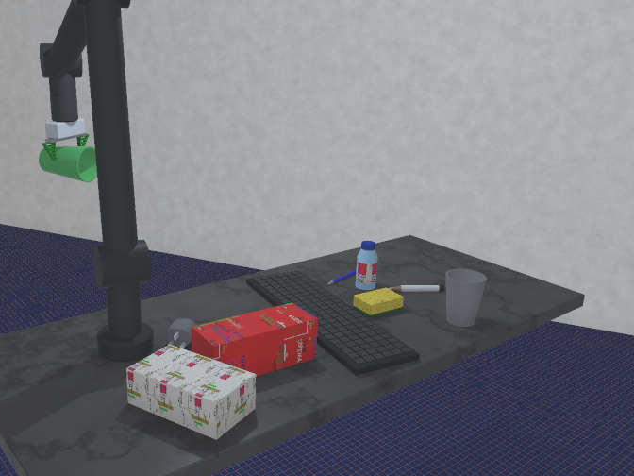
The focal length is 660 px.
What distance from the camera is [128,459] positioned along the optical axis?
84.0 centimetres

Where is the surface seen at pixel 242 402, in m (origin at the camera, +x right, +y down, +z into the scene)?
(-0.105, 0.234, 0.931)

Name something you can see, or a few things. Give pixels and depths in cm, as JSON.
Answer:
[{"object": "cup", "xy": [463, 296], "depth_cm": 124.7}, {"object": "box", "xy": [259, 339], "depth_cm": 103.7}, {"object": "marker", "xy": [419, 288], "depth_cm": 142.7}, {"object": "sponge", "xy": [377, 302], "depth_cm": 129.0}]

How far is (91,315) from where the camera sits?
1.24 metres

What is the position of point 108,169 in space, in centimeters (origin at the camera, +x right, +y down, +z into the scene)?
(-32.5, -10.6, 101.5)

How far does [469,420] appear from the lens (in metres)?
2.42

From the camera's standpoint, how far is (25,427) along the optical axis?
89.3 centimetres

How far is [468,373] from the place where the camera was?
275.8 centimetres

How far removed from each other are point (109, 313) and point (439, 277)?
0.77m

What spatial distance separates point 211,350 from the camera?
3.268ft

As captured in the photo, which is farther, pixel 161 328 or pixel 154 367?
pixel 161 328

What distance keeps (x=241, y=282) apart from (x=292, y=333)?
1.255 feet

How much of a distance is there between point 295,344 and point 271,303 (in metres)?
0.25

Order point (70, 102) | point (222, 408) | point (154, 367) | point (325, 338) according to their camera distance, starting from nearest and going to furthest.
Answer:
point (222, 408) → point (154, 367) → point (325, 338) → point (70, 102)

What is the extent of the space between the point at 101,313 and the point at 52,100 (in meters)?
0.50

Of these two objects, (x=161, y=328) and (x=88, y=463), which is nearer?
(x=88, y=463)

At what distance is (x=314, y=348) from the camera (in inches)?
43.89

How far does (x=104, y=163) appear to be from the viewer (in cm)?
101.4
